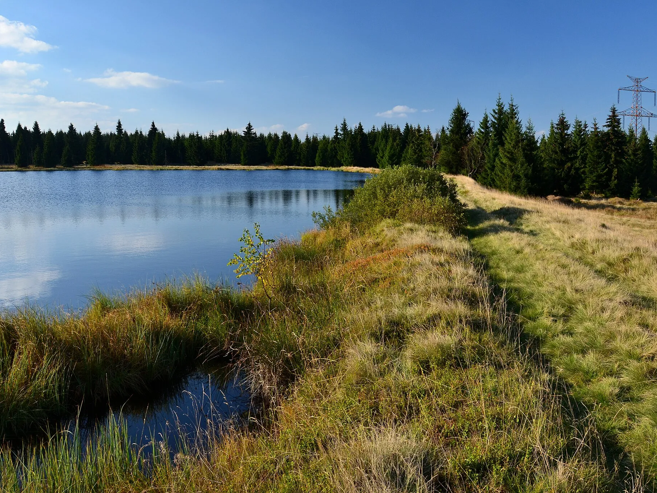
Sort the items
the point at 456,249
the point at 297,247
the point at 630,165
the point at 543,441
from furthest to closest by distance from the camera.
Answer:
the point at 630,165 → the point at 297,247 → the point at 456,249 → the point at 543,441

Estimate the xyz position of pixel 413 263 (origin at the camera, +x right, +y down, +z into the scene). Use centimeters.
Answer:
(185, 37, 943)

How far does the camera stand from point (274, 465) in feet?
13.2

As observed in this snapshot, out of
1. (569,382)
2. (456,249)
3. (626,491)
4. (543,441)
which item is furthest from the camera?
(456,249)

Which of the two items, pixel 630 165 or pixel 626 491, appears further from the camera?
pixel 630 165

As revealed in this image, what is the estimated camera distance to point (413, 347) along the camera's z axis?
5611 millimetres

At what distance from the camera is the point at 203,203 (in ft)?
109

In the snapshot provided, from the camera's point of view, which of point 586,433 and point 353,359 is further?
point 353,359

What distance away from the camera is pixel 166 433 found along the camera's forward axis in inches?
222

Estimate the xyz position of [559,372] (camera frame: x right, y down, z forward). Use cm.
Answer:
(295, 161, 546)

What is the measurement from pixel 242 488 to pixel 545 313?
5.82 m

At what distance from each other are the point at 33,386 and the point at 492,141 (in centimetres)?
4274

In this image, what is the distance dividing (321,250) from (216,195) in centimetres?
2765

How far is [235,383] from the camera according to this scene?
23.2 feet

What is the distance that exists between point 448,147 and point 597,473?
161ft

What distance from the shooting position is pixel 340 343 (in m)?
6.60

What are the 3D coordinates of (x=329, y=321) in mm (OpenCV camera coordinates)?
(21, 1313, 7558)

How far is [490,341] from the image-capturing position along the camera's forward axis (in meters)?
5.68

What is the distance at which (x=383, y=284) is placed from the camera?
8.58 metres

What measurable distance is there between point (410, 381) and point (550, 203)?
92.3 feet

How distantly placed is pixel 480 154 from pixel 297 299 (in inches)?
1610

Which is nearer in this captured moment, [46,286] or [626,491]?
[626,491]

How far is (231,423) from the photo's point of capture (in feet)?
18.6
